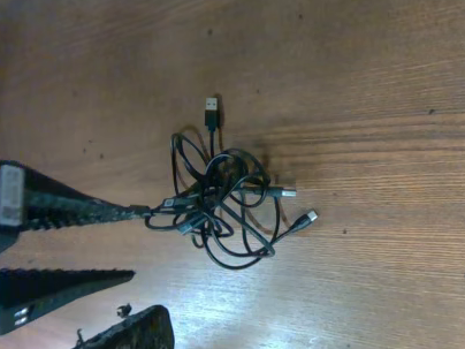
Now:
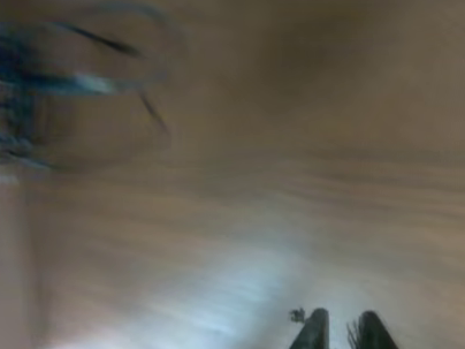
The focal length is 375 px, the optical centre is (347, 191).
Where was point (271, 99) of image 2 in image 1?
[193, 83]
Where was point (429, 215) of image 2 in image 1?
[335, 166]
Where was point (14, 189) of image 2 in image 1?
out of view
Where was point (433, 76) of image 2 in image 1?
[326, 46]
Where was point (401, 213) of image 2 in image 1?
[312, 168]
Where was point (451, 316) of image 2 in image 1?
[362, 251]
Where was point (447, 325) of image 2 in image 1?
[360, 260]
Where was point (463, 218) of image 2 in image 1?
[362, 163]
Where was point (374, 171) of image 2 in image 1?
[287, 134]
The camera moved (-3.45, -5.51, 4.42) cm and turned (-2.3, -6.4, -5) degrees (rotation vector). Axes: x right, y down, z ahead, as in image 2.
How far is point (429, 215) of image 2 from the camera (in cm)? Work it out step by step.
Match in image 1: (335, 166)
Lens distortion: small
Without the rotation = (335, 166) rotated by (2.3, 6.4, 5) degrees = (380, 152)
Disparity in y = 152 − 215 = -63 px
Pixels from centre = 152 − 191 = -39 px
Depth = (focal length × move down − pixels from centre × move ahead) ÷ disparity = (375 × (-5.51) − (-39) × 4.42) ÷ (-63) = (-2066.25 − (-172.38)) ÷ (-63) = -1893.87 ÷ (-63) = 30.1 cm
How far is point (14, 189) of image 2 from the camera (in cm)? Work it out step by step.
Match in image 1: out of view, so can't triangulate
Depth by eye ≈ 78.7 cm
